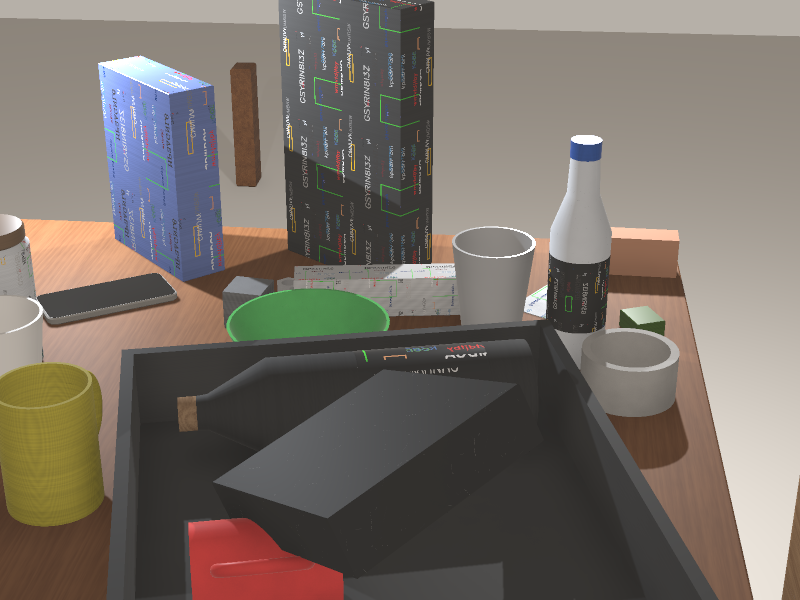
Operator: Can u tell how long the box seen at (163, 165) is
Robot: 0.25 m
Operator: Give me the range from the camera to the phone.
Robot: 1.48 m
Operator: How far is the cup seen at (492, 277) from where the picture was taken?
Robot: 1.34 m
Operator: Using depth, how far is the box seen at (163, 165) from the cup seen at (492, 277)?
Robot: 0.41 m
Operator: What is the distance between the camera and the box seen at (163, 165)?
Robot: 1.50 m
